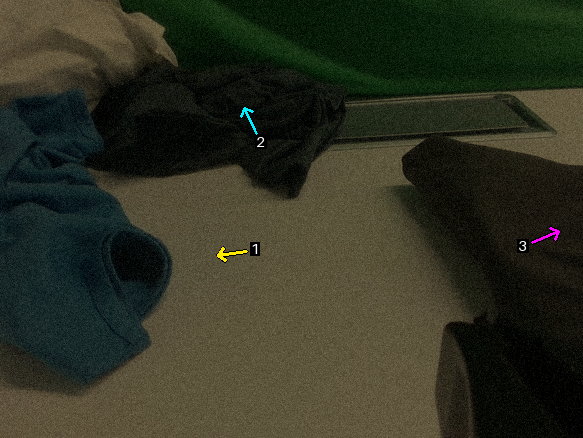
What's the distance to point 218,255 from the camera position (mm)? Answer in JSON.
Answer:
{"result_mm": 420}
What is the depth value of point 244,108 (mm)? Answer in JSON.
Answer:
{"result_mm": 530}
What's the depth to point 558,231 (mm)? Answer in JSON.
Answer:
{"result_mm": 389}
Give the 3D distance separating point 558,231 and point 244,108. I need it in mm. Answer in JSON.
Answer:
{"result_mm": 295}
